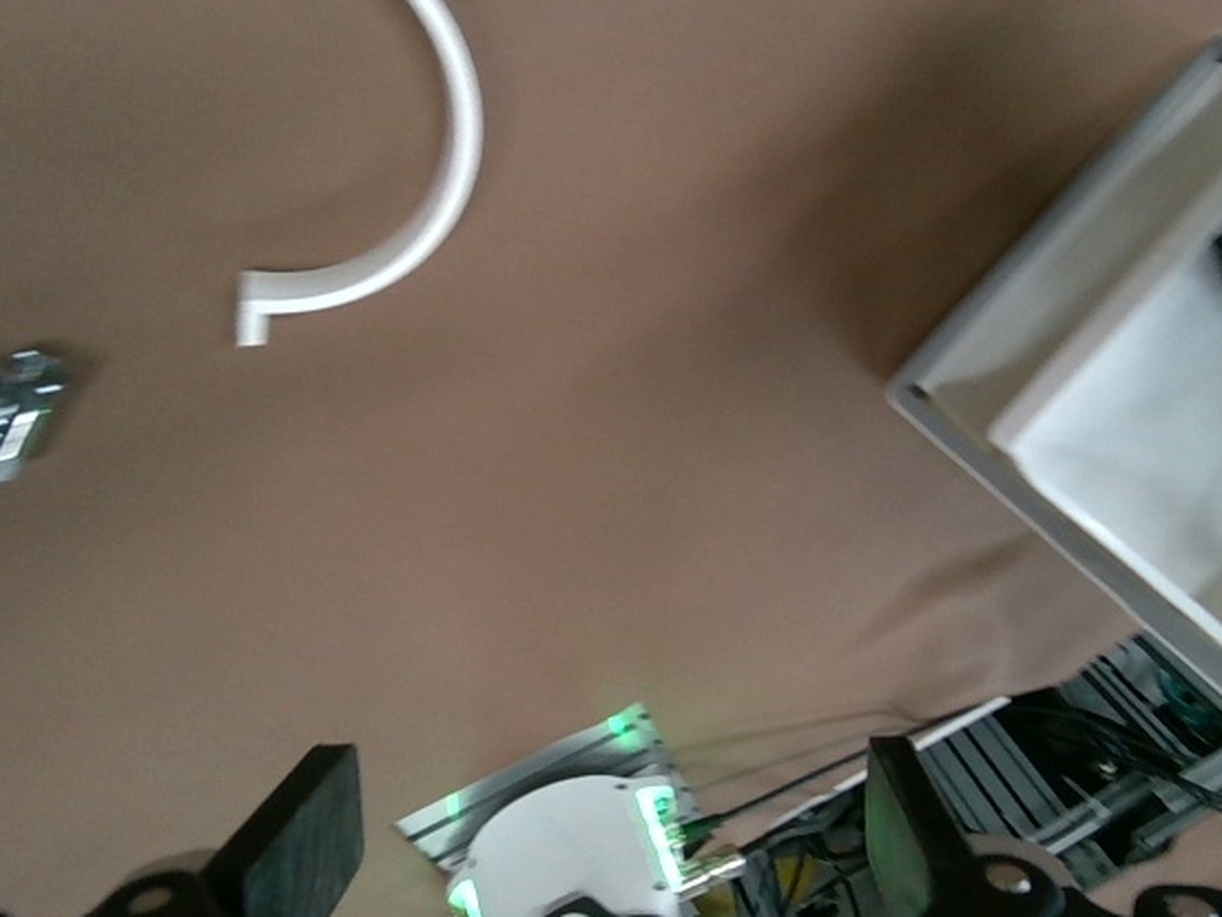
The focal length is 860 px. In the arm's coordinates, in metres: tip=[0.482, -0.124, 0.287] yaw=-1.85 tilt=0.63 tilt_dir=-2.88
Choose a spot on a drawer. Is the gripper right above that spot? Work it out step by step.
Drawer: pixel (1154, 448)
Where the gripper would land: (420, 235)
Gap right in the image ~ 0.317 m
Gap up in the image ~ -0.108 m
Image right, in the arm's axes = (cos(yaw), sin(yaw)) = (cos(-1.85), sin(-1.85)) = (-0.276, -0.961)
Image up, in the arm's axes = (-sin(yaw), cos(yaw)) = (0.961, -0.276)
Move = gap right * image right + gap up * image up = 0.317 * (-0.276, -0.961) + (-0.108) * (0.961, -0.276) = (-0.191, -0.275) m
Target = tip + move = (0.482, -0.124) + (-0.191, -0.275) = (0.291, -0.399) m
Distance to move = sqrt((-0.191)**2 + (-0.275)**2) = 0.335 m
Lined up (within 0.02 m)? 0.335 >= 0.02, so no
